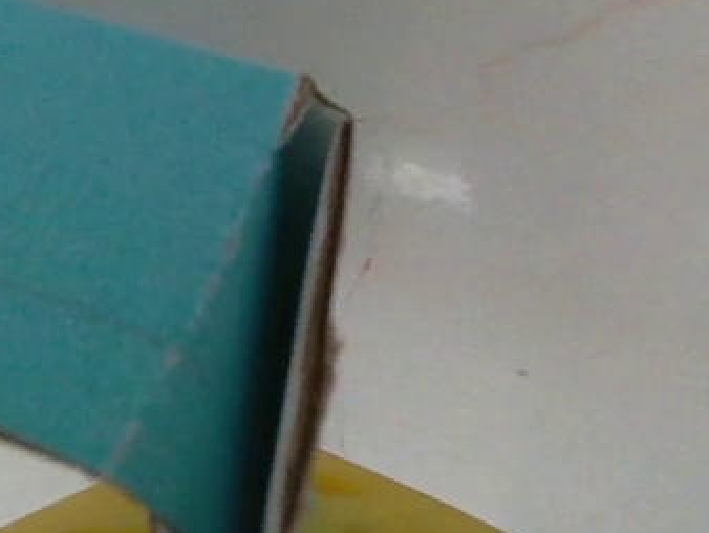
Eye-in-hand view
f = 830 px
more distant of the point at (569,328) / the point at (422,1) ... the point at (569,328)
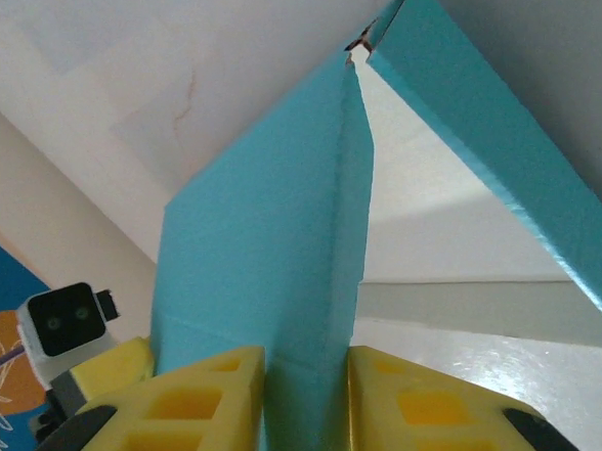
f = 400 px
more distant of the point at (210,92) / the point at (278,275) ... the point at (210,92)
